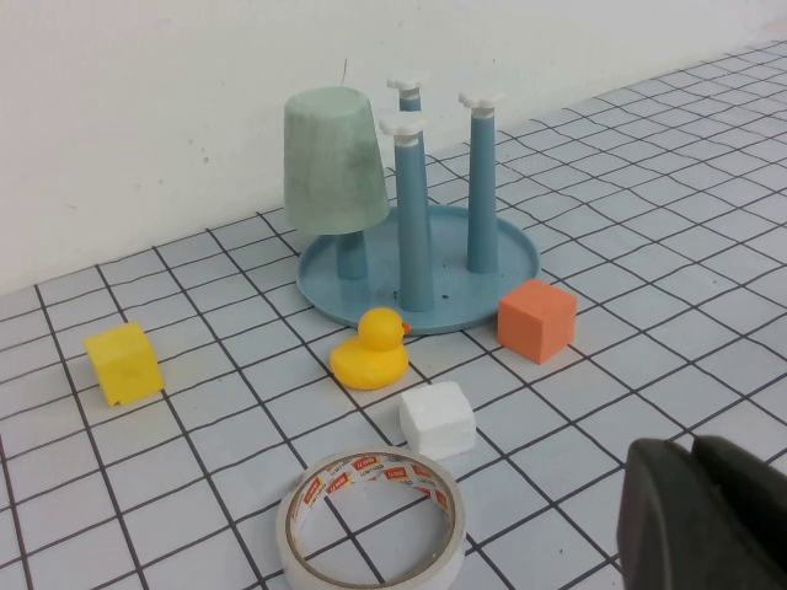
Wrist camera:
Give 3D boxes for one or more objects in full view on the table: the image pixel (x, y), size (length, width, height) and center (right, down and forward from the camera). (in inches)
1. white cube: [437, 420], [1.5, 1.2, 1.2], [0.9, 3.0, 16.9] in

